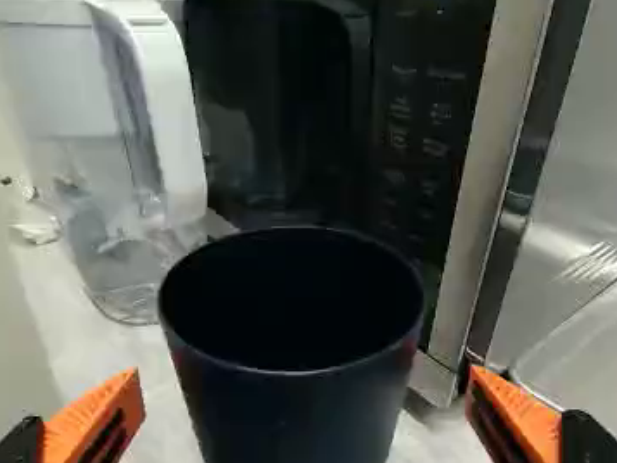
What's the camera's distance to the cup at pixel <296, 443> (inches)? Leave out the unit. 4.4
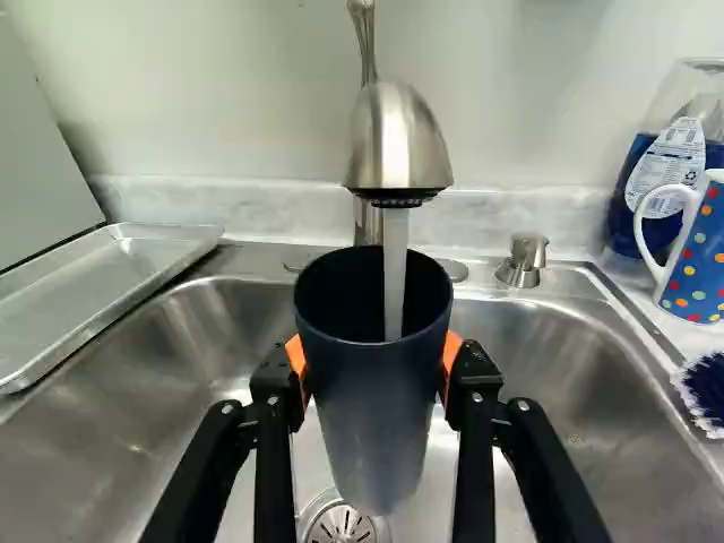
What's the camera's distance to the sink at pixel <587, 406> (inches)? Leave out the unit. 11.3
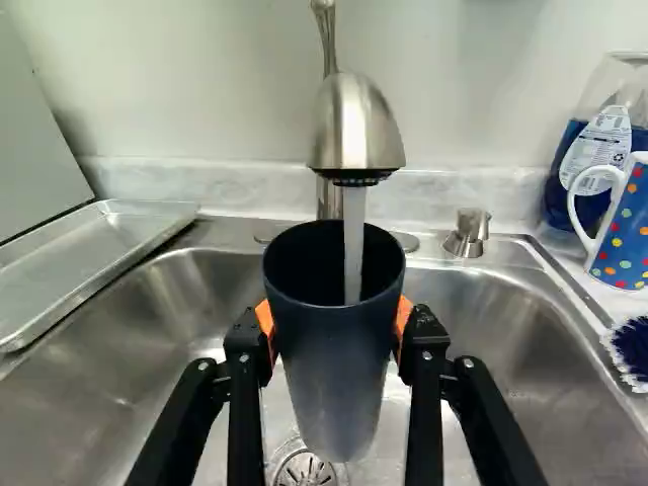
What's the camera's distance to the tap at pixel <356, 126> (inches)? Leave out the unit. 4.4
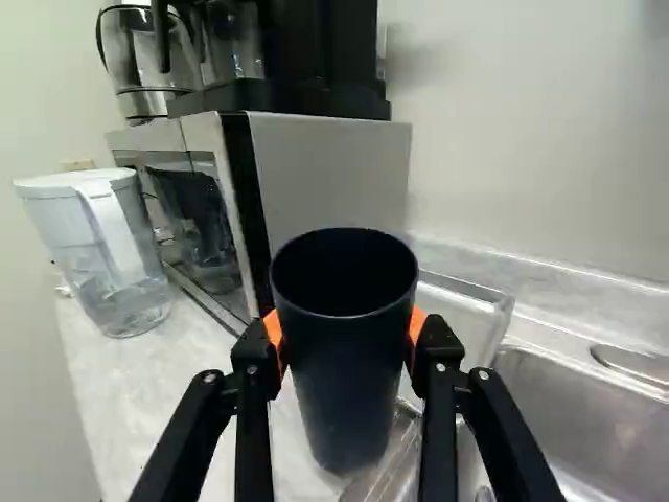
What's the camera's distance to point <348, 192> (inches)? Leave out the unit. 14.6
